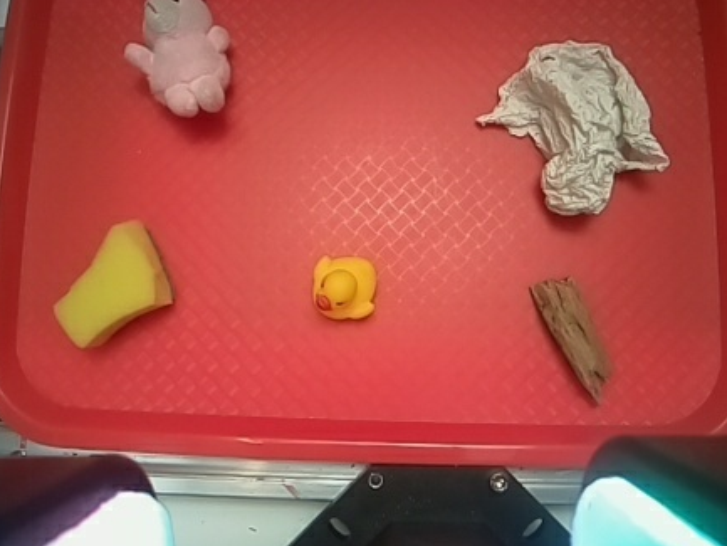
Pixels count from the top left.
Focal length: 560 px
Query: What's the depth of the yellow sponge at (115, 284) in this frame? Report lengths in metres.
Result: Close to 0.266 metres.
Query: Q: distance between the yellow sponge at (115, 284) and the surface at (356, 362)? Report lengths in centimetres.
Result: Just about 12.6 centimetres.
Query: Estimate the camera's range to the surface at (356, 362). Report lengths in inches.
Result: 11.3 inches from the camera.
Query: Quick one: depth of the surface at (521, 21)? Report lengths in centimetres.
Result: Looks like 30.9 centimetres.
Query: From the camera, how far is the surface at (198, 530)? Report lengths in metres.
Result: I'd say 0.283 metres.
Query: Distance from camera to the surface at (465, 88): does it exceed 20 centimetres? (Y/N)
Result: Y
